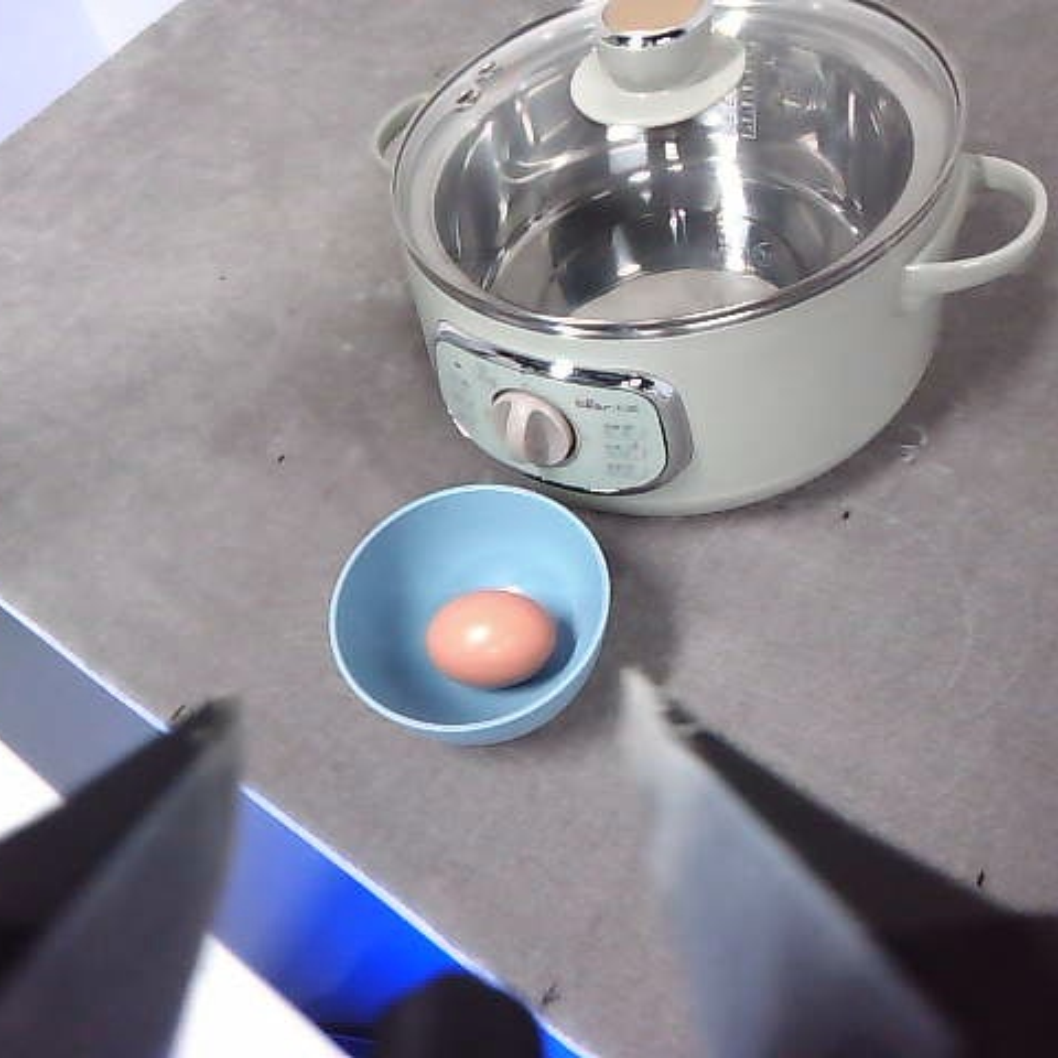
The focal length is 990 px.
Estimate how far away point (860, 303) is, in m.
0.37
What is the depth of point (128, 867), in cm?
9.1
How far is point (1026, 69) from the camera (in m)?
0.60
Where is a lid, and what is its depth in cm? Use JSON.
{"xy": [565, 221], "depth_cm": 52.3}
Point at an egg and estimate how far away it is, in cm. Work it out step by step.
Location: (492, 638)
Edges: (426, 630), (553, 646)
Size in the image = sqrt((553 - 426)^2 + (646 - 630)^2) = 128 px
Physical size ≈ 5.8 cm
Distance from the camera = focal length * physical size / size in the image = 990 * 5.8 / 128 = 44.9 cm
